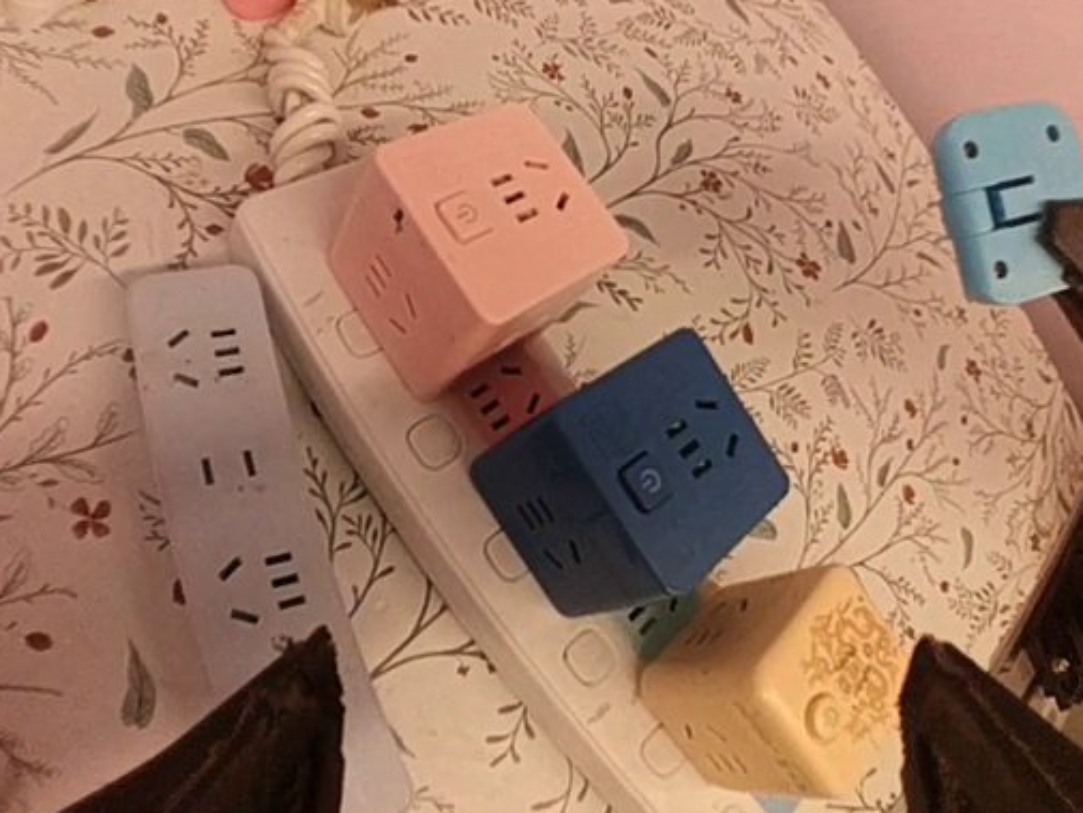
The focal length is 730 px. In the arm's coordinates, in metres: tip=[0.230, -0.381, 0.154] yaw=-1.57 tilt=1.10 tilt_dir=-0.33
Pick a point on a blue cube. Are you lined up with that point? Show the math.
Blue cube: at (622, 494)
Where the gripper would land if lowered vertically: (374, 693)
Gap right in the picture ~ 0.035 m
Gap up in the picture ~ 0.051 m
Picture right, in the arm's axes = (cos(yaw), sin(yaw)) = (cos(-1.57), sin(-1.57)) = (0.001, -1.000)
Picture up, in the arm's axes = (-sin(yaw), cos(yaw)) = (1.000, 0.001)
Move = gap right * picture right + gap up * picture up = 0.035 * (0.001, -1.000) + 0.051 * (1.000, 0.001) = (0.051, -0.035) m
New position = tip + move = (0.230, -0.381) + (0.051, -0.035) = (0.281, -0.416) m
Distance to move = sqrt(0.051**2 + (-0.035)**2) = 0.062 m
Lined up (within 0.02 m)? 0.062 >= 0.02, so no
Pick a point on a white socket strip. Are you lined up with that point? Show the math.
White socket strip: at (251, 563)
Where the gripper would land if lowered vertically: (374, 693)
Gap right in the picture ~ -0.046 m
Gap up in the picture ~ 0.030 m
Picture right, in the arm's axes = (cos(yaw), sin(yaw)) = (cos(-1.57), sin(-1.57)) = (0.001, -1.000)
Picture up, in the arm's axes = (-sin(yaw), cos(yaw)) = (1.000, 0.001)
Move = gap right * picture right + gap up * picture up = -0.046 * (0.001, -1.000) + 0.030 * (1.000, 0.001) = (0.030, 0.046) m
New position = tip + move = (0.230, -0.381) + (0.030, 0.046) = (0.260, -0.335) m
Distance to move = sqrt(0.030**2 + 0.046**2) = 0.055 m
Lined up (within 0.02 m)? 0.055 >= 0.02, so no
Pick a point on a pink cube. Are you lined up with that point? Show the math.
Pink cube: at (477, 232)
Where the gripper would land if lowered vertically: (374, 693)
Gap right in the picture ~ -0.011 m (measured in the arm's xy plane; from this camera angle, the point appears right of the landing spot)
Gap up in the picture ~ 0.112 m
Picture right, in the arm's axes = (cos(yaw), sin(yaw)) = (cos(-1.57), sin(-1.57)) = (0.001, -1.000)
Picture up, in the arm's axes = (-sin(yaw), cos(yaw)) = (1.000, 0.001)
Move = gap right * picture right + gap up * picture up = -0.011 * (0.001, -1.000) + 0.112 * (1.000, 0.001) = (0.112, 0.011) m
New position = tip + move = (0.230, -0.381) + (0.112, 0.011) = (0.342, -0.370) m
Distance to move = sqrt(0.112**2 + 0.011**2) = 0.113 m
Lined up (within 0.02 m)? 0.113 >= 0.02, so no
